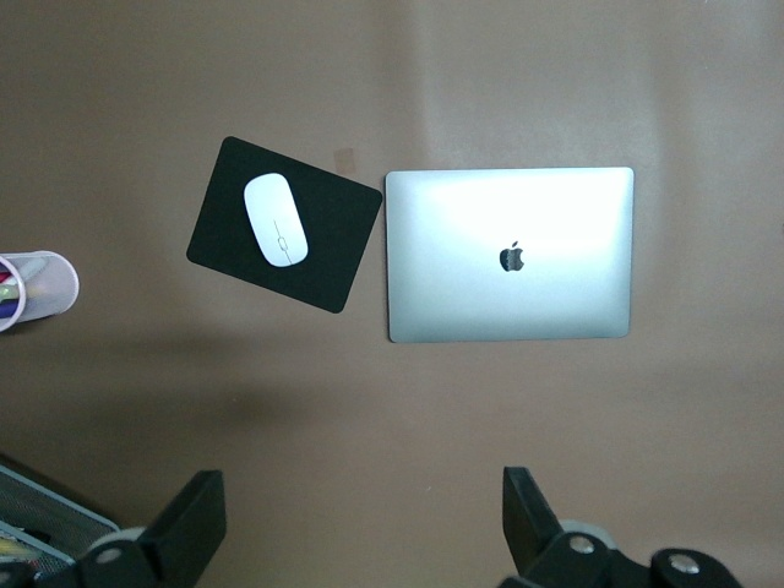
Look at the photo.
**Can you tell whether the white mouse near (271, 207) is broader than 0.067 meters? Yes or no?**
no

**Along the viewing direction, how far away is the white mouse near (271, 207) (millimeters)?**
Close to 564 millimeters.

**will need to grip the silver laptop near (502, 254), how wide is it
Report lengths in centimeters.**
It measures about 21.0 centimeters.

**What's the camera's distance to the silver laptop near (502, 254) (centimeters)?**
Roughly 58.6 centimeters from the viewpoint.

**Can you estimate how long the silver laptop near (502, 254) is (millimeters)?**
301 millimeters or so.

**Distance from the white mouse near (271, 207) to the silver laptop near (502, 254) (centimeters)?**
My estimate is 28.6 centimeters.

